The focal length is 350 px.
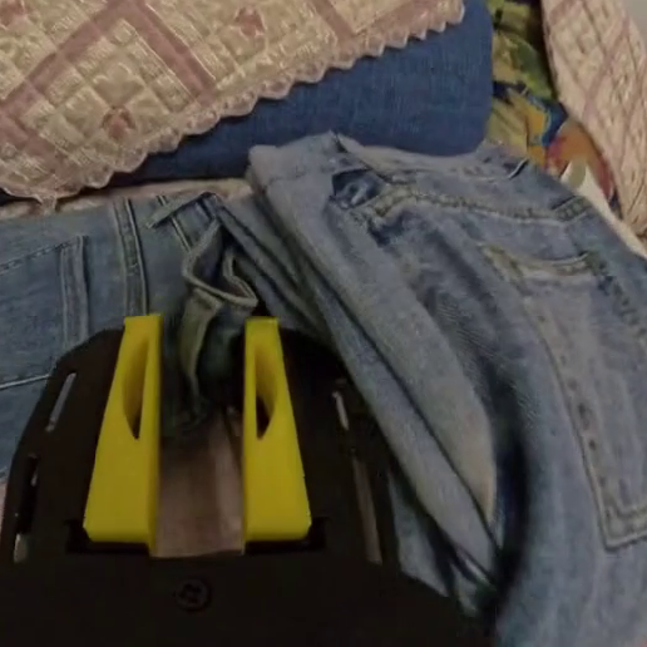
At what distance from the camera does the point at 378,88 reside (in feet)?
1.49

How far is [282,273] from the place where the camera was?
228 mm

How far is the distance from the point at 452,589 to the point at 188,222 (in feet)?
1.32

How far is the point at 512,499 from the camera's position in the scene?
13.0 cm

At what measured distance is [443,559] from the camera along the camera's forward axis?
14.3 cm

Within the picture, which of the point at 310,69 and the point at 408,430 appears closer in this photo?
the point at 408,430

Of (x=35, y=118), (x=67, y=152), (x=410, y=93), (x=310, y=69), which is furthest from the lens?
(x=410, y=93)

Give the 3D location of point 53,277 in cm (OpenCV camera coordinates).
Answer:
(-30.5, -5.5, 31.8)

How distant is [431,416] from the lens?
0.484 ft

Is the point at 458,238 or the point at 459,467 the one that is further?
the point at 458,238

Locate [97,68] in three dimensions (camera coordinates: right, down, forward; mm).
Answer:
(-232, -295, 275)

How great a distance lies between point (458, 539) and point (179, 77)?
47.8 cm

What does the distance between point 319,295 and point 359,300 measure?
25 millimetres

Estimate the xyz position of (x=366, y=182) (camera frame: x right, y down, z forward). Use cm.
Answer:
(3.4, -9.9, 24.2)

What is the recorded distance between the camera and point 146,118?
33.9 centimetres

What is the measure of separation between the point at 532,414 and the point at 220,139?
0.44 m

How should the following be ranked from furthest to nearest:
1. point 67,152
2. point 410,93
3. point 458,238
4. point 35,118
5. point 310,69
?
point 410,93, point 310,69, point 67,152, point 35,118, point 458,238

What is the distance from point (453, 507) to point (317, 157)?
25.8 centimetres

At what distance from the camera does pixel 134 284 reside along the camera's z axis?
33.3 centimetres

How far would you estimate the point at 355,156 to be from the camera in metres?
0.28

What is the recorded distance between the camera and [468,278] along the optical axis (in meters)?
0.18

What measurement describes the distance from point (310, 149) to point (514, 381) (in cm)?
23.8

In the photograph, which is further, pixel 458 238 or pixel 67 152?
pixel 67 152
